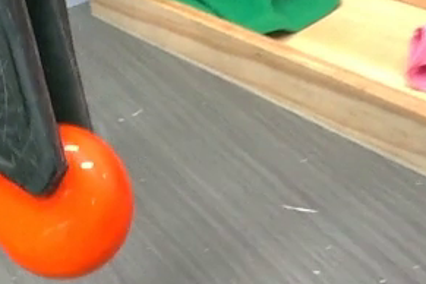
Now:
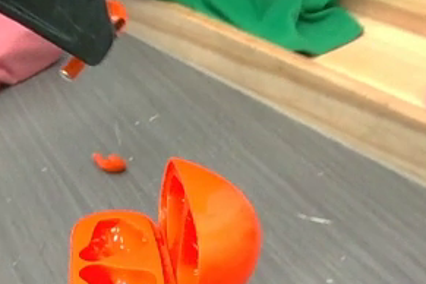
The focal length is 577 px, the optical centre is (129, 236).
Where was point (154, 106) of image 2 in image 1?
[136, 100]
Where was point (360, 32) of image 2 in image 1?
[338, 3]
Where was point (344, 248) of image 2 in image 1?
[329, 237]
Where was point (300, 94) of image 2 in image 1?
[280, 79]
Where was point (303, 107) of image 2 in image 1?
[283, 92]
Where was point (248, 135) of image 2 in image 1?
[230, 124]
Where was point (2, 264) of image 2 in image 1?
[1, 279]
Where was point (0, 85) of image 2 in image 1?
out of view
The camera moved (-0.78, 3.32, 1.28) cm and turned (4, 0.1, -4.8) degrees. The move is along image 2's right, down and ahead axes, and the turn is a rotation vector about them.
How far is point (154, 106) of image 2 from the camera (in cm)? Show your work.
Same point in image 1: (136, 100)
Lens distortion: small
Without the rotation = (136, 100) rotated by (-4, -0.1, 4.8) degrees = (144, 143)
Disparity in y = 143 - 106 = 37 px
Pixels from centre = 143 - 236 = -93 px
Depth = (focal length * move down - pixels from centre * move ahead) / disparity = (577 * 3.32 - (-93) * 1.28) / 37 = (1915.64 - (-119.04)) / 37 = 2034.68 / 37 = 55.0 cm
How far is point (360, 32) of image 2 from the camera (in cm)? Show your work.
Same point in image 1: (338, 3)
Lens distortion: small
Without the rotation = (338, 3) rotated by (-4, -0.1, 4.8) degrees = (348, 66)
Disparity in y = 66 - 32 = 34 px
Pixels from centre = 66 - 236 = -170 px
Depth = (focal length * move down - pixels from centre * move ahead) / disparity = (577 * 3.32 - (-170) * 1.28) / 34 = (1915.64 - (-217.6)) / 34 = 2133.24 / 34 = 62.7 cm
